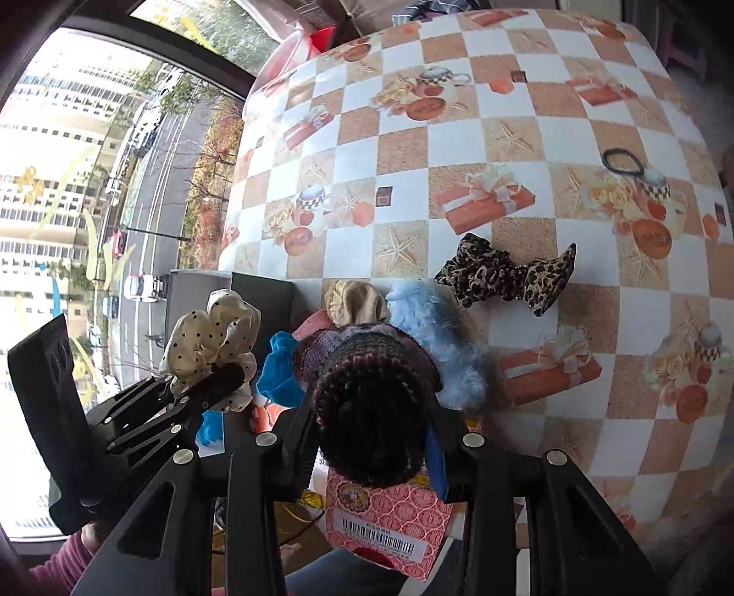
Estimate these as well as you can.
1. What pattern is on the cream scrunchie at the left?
It has small dark polka dots.
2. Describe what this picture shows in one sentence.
Black grippers reach over a table by a window, with hair scrunchies and other soft items gathered near a grey box on a checked tablecloth.
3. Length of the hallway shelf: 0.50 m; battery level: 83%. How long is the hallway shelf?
0.50 m
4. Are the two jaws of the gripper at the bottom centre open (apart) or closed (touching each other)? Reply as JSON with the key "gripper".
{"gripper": "open"}
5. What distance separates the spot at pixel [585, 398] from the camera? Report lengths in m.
0.196 m
